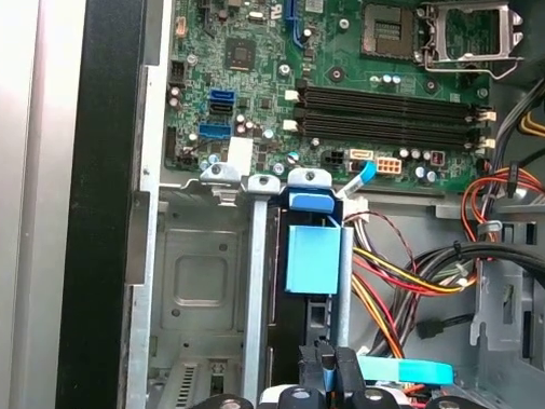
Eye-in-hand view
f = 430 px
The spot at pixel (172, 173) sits 29.9 cm from the camera.
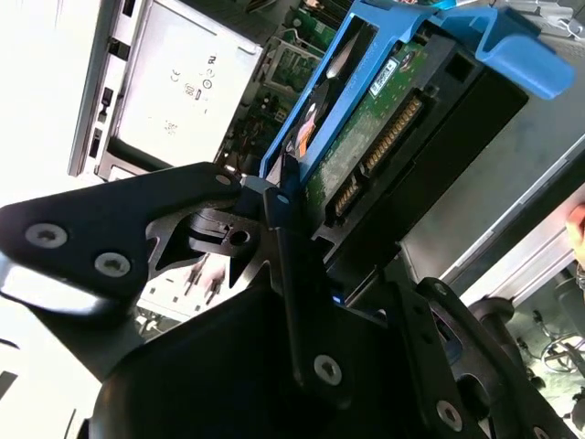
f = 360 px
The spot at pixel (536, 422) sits 8.4 cm from the camera.
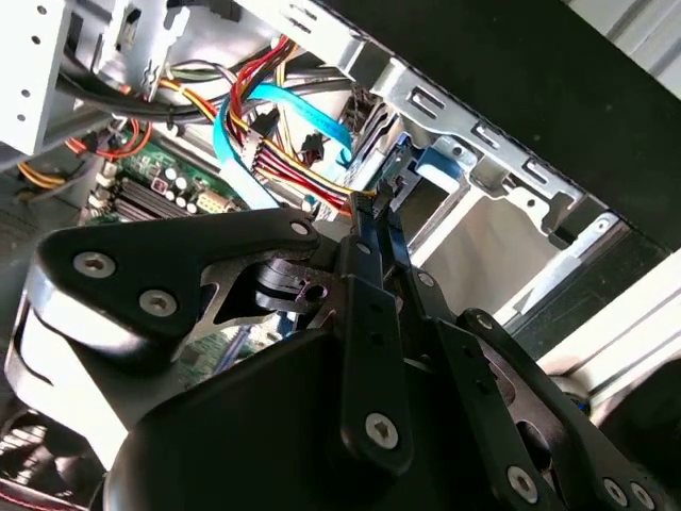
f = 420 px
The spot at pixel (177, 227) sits 9.1 cm from the camera.
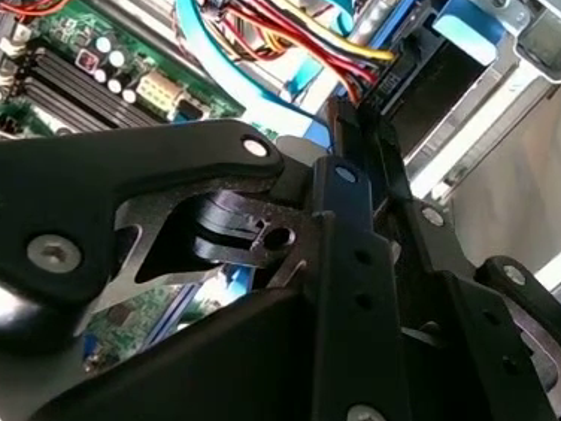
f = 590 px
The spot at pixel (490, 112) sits 14.9 cm from the camera.
